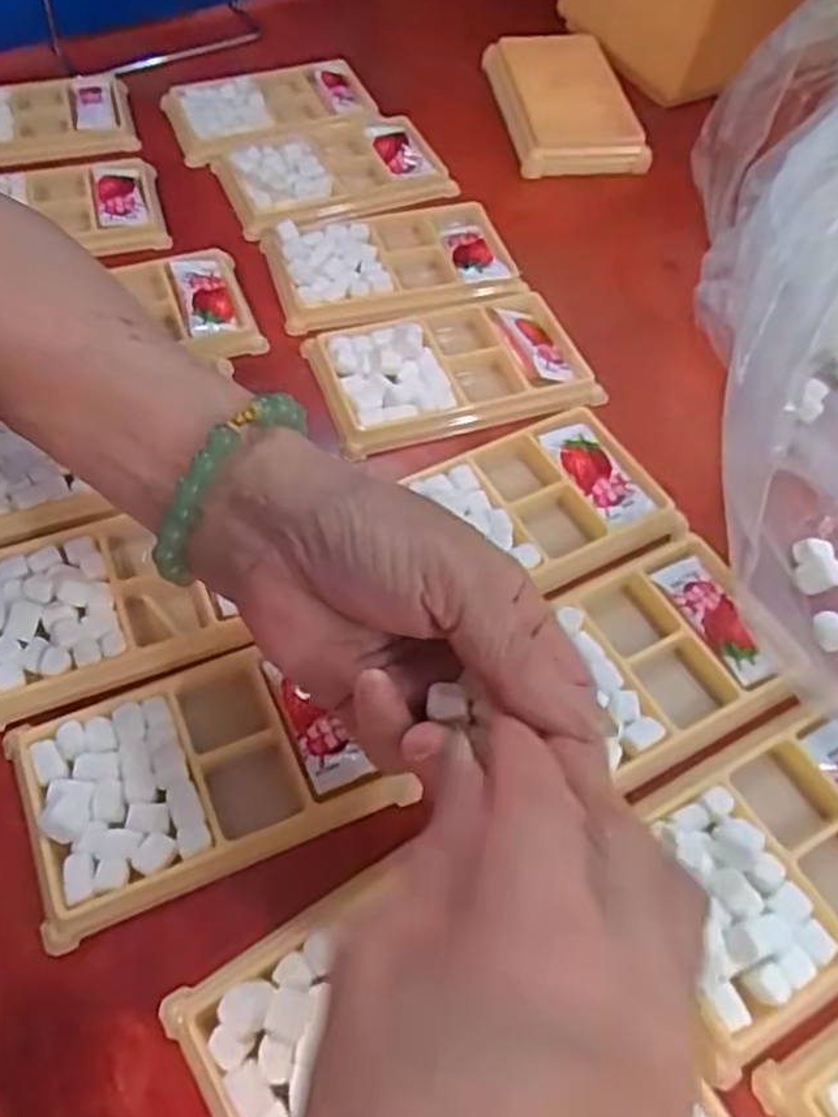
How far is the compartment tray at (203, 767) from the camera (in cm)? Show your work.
Opposite edges: (42, 947), (418, 784)
Real size ≈ 15.1 cm
Size in pixels = √((418 - 42)² + (947 - 784)²) = 410 px
Focal length ≈ 810 px
Distance = focal length · real size / size in pixels = 810 · 15.1 / 410 = 29.8 cm
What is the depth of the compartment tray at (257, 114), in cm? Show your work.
Opposite edges: (174, 134), (360, 79)
Real size ≈ 12.9 cm
Size in pixels = √((360 - 174)² + (134 - 79)²) = 194 px
Distance = focal length · real size / size in pixels = 810 · 12.9 / 194 = 53.9 cm
